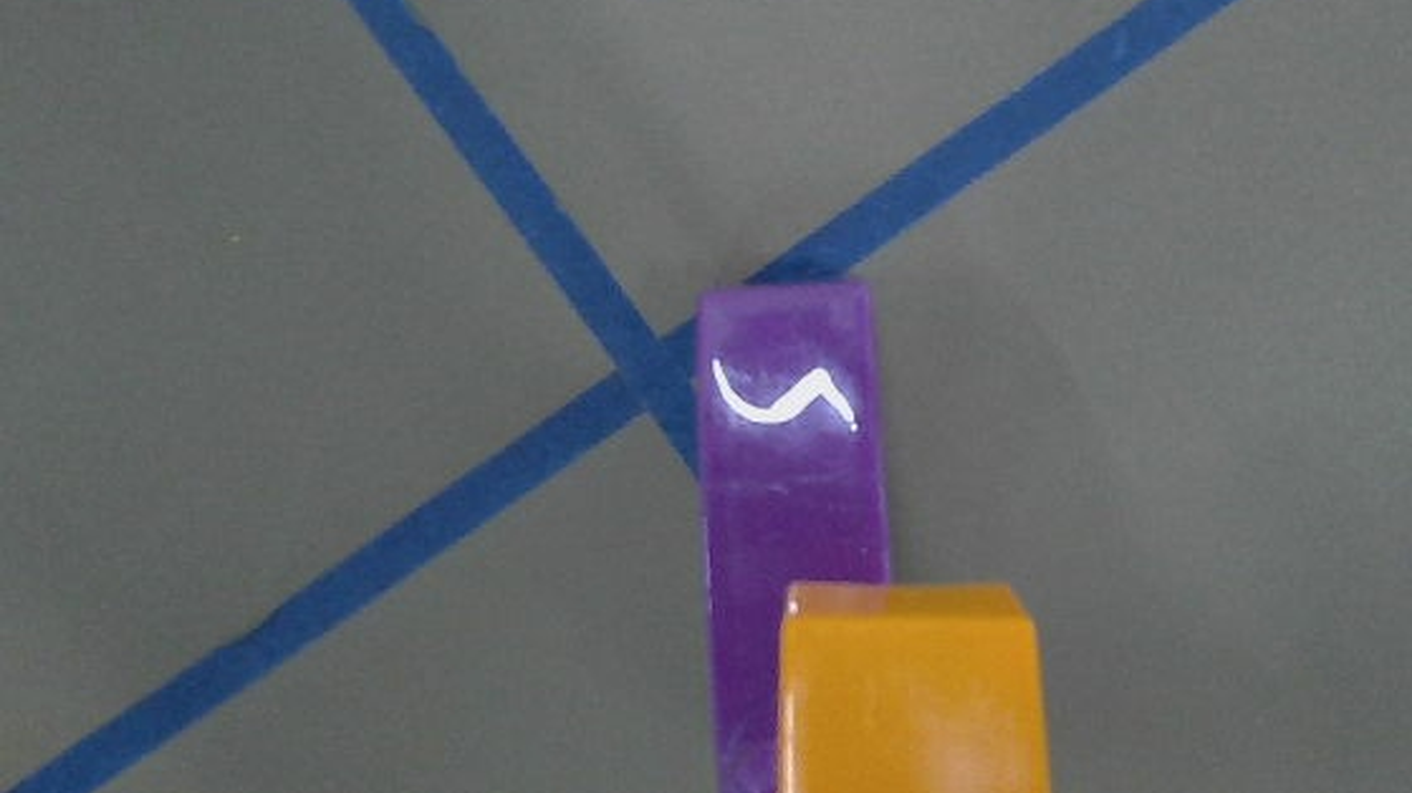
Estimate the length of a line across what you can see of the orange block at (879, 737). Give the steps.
Actual size ≈ 3.1 cm
Endpoints: (781, 737), (1044, 737)
Size in pixels = 1044 - 781 = 263 px
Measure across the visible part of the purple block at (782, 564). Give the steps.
Actual size ≈ 3.0 cm
Endpoints: (708, 569), (887, 559)
Size in pixels = sqrt((887 - 708)^2 + (569 - 559)^2) = 179 px
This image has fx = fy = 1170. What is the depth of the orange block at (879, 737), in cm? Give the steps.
Distance from the camera = focal length * actual size / size in pixels = 1170 * 3.1 / 263 = 13.8 cm
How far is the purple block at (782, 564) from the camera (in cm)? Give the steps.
Distance from the camera = focal length * actual size / size in pixels = 1170 * 3.0 / 179 = 19.6 cm
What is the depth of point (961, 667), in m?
0.141
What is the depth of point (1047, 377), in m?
0.224
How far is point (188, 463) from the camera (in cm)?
23.1
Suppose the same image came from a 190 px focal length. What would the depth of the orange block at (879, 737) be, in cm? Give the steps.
Distance from the camera = focal length * actual size / size in pixels = 190 * 3.1 / 263 = 2.2 cm
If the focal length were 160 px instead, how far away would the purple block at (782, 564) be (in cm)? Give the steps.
Distance from the camera = focal length * actual size / size in pixels = 160 * 3.0 / 179 = 2.7 cm
